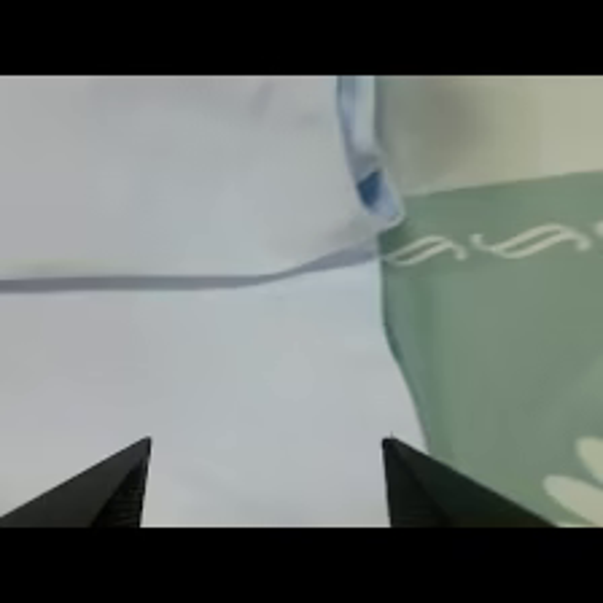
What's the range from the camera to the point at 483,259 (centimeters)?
20.3 cm.

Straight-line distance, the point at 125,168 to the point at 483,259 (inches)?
5.6 in.

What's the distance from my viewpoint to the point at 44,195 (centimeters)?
27.6 cm.

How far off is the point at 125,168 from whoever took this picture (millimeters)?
250 mm.

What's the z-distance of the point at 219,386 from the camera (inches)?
11.0 in.

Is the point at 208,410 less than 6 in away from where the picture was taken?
No.

